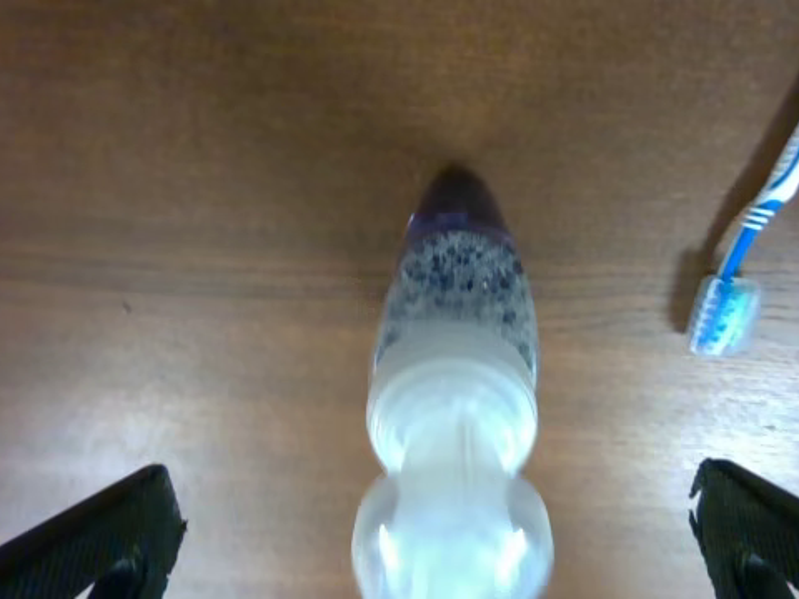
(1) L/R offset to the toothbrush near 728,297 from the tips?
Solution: 12.4 centimeters to the right
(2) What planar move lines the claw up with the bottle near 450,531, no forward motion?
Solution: 0.2 centimeters to the right / 0.3 centimeters down
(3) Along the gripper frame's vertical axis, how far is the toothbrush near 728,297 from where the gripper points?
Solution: 2.9 centimeters down
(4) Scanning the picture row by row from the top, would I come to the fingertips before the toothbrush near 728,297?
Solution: no
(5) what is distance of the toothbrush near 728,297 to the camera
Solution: approx. 23.4 centimeters
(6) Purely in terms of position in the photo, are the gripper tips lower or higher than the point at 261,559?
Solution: higher
